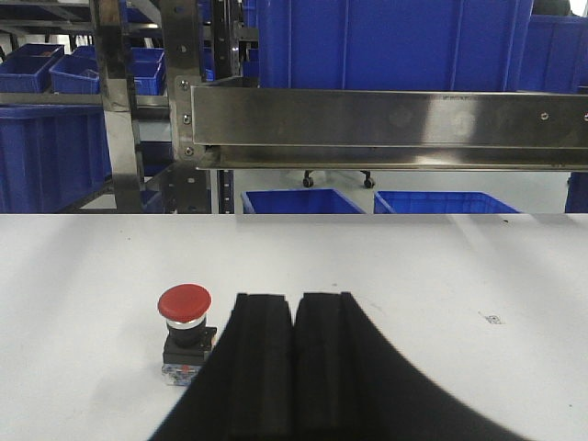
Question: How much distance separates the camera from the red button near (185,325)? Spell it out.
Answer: Thirty-three centimetres

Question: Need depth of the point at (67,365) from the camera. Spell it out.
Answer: Thirty-seven centimetres

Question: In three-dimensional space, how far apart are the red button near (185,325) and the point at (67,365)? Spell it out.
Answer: Twelve centimetres

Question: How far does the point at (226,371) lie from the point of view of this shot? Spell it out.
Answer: Eight centimetres

